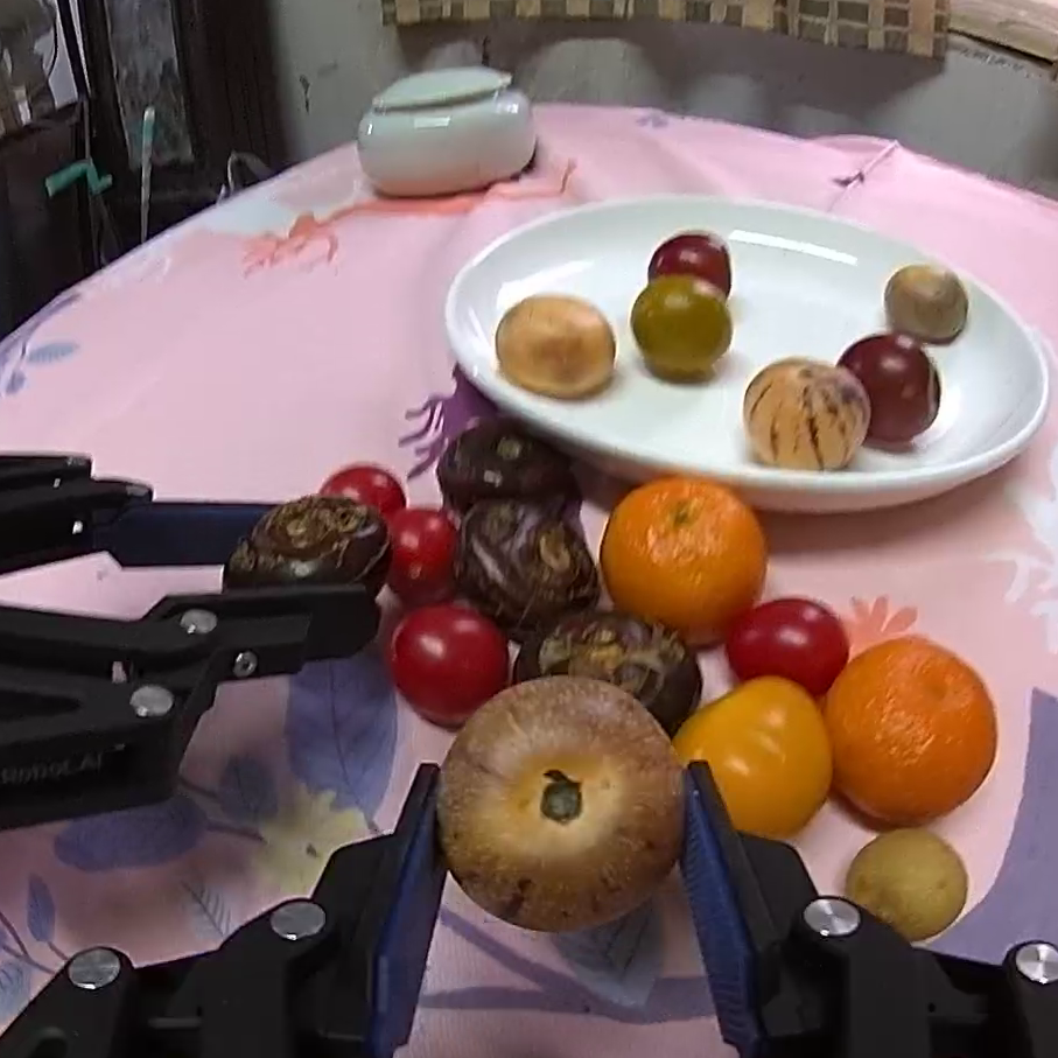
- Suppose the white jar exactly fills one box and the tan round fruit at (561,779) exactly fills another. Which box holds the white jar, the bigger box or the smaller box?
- the bigger box
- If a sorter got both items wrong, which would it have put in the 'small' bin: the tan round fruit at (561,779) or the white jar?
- the white jar
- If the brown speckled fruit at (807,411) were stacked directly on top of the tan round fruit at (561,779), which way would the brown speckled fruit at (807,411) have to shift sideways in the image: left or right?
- left
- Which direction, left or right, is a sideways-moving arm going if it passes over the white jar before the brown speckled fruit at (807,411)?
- right
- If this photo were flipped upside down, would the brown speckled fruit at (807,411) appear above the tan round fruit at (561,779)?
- no
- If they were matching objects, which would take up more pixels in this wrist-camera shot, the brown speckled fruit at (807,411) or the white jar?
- the brown speckled fruit
